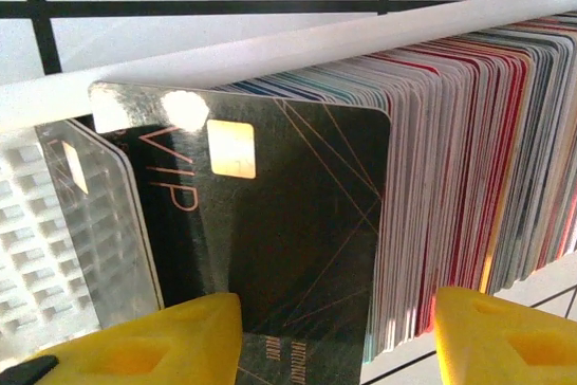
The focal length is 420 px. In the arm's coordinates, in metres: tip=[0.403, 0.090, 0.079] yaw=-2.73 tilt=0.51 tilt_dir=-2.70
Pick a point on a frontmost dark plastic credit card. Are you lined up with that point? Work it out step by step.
Frontmost dark plastic credit card: pixel (273, 216)
Spot straight below the gripper: (335, 311)
Error right in the image ≈ -0.010 m
Error up in the image ≈ 0.025 m
Image right, in the arm's axes = (cos(yaw), sin(yaw)) = (cos(-2.73), sin(-2.73)) = (-0.916, -0.400)
Image up, in the arm's axes = (-sin(yaw), cos(yaw)) = (0.400, -0.916)
Move = error right × image right + error up × image up = -0.010 × (-0.916, -0.400) + 0.025 × (0.400, -0.916) = (0.019, -0.019) m
Goal = tip + move = (0.403, 0.090) + (0.019, -0.019) = (0.422, 0.071) m
Length of the move = √(0.019² + (-0.019)²) = 0.027 m
Lined up (within 0.02 m)? 0.027 ≥ 0.02, so no
